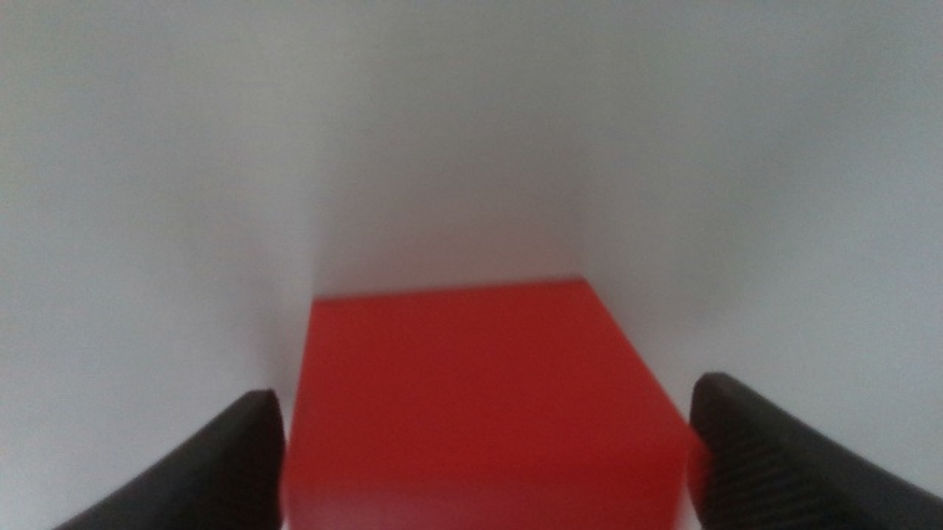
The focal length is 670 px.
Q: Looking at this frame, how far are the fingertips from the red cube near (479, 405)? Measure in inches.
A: 0.8in.
